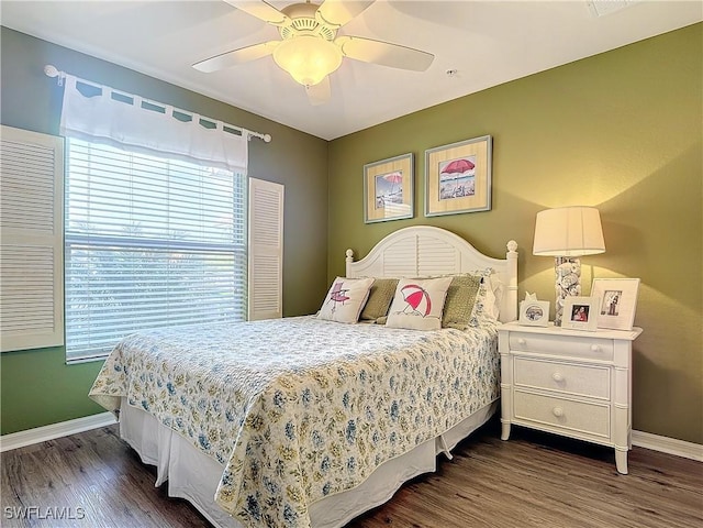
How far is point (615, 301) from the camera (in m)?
2.414
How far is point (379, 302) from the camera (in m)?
3.145
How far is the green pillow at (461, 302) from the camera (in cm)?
274.5
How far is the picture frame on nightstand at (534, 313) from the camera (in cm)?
259.4
